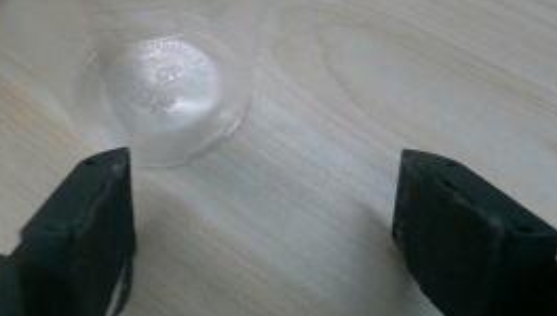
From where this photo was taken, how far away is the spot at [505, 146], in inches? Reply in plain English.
The estimated depth of the spot at [505, 146] from the camera is 5.0 in.
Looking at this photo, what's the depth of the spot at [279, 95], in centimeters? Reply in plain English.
In this image, the depth of the spot at [279, 95] is roughly 12.8 cm.
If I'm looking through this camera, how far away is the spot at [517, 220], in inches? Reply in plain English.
The z-distance from the camera to the spot at [517, 220] is 2.8 in.
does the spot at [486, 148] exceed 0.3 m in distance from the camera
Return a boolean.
False
